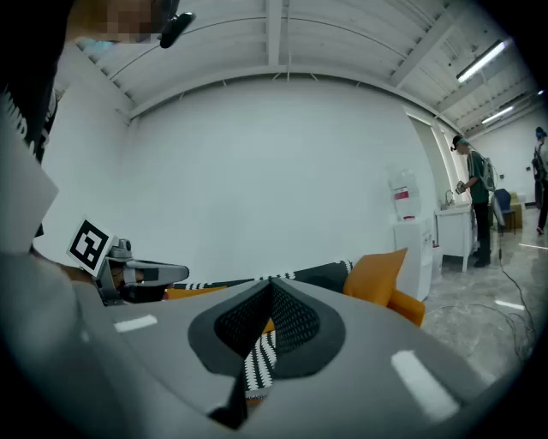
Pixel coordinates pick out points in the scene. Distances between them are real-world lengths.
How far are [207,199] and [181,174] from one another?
43.8 cm

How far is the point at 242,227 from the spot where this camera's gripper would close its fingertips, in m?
1.01

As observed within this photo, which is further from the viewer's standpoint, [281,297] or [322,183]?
[322,183]

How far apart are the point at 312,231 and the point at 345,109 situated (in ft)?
5.29

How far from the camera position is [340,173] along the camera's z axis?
1159mm

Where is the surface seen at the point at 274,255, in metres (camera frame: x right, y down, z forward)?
(0.005, 0.325, 1.076)

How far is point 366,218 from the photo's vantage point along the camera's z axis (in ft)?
3.70

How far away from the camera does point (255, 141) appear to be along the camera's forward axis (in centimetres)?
117.4

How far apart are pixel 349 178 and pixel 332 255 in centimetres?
77.1

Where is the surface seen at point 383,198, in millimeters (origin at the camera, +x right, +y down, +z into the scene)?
(1181, -208, 1149)

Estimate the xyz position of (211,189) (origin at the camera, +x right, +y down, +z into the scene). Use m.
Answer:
(-0.569, -0.264, 1.110)

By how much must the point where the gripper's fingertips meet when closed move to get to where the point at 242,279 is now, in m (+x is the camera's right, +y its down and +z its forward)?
(-0.262, 0.479, 0.940)

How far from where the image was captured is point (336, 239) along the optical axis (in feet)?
3.62

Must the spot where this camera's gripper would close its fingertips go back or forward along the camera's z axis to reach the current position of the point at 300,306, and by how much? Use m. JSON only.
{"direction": "back", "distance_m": 0.038}

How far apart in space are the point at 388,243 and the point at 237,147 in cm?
186.2

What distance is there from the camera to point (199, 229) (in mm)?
1067

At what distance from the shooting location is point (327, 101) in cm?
124.4

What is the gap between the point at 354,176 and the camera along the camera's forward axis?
1160 mm

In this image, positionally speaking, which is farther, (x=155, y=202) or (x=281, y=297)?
(x=155, y=202)

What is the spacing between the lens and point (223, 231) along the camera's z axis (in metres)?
1.07

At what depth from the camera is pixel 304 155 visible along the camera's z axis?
45.95 inches

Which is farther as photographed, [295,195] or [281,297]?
[295,195]

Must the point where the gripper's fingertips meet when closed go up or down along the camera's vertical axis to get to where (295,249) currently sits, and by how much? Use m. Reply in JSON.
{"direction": "down", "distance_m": 0.224}

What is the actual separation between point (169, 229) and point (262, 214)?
3.051 ft

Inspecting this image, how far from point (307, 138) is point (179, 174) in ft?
4.49
